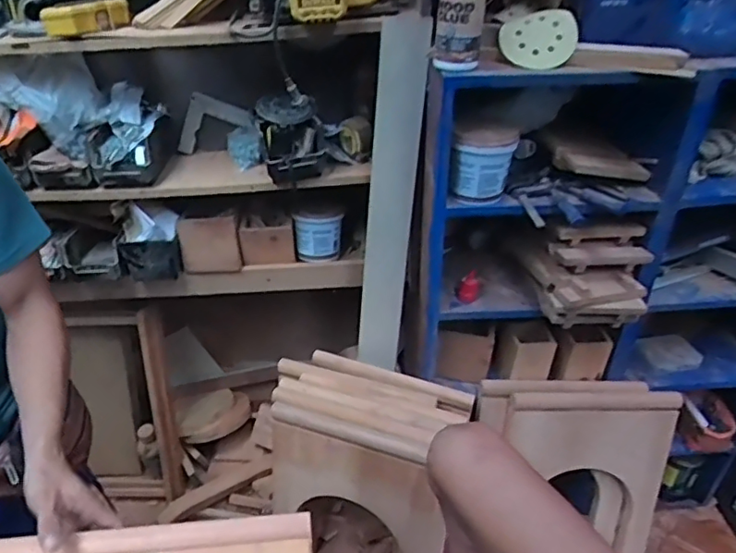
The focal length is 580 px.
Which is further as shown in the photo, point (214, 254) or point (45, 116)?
point (214, 254)

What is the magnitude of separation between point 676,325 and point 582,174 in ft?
1.71

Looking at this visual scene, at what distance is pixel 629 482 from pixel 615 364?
267 mm

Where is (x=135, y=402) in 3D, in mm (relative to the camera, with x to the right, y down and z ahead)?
(-664, 359, 1587)

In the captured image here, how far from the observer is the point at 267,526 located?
25.27 inches

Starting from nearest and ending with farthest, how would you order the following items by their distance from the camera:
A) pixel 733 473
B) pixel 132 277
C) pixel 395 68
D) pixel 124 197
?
pixel 395 68 < pixel 124 197 < pixel 132 277 < pixel 733 473

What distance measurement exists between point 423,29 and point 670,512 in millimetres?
1408

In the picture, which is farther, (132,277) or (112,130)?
(132,277)

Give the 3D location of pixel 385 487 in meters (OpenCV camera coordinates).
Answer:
(0.034, 0.434, 1.180)

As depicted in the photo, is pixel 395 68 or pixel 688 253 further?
pixel 688 253

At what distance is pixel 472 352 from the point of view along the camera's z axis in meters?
1.29

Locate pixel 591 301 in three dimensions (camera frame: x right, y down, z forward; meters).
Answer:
(0.400, 0.047, 1.074)

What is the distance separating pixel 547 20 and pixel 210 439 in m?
1.37

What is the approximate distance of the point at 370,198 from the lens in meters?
1.20

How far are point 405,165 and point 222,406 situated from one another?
970 millimetres

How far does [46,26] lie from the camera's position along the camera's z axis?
1.01 meters

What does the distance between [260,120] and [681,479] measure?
1.40 m

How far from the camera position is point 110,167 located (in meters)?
1.15

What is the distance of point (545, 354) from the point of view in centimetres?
129.3

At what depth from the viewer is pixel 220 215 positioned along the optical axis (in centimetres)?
130.6

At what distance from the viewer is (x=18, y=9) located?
40.90 inches

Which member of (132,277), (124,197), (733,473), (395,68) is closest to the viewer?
(395,68)

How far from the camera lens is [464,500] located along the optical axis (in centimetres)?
61.7
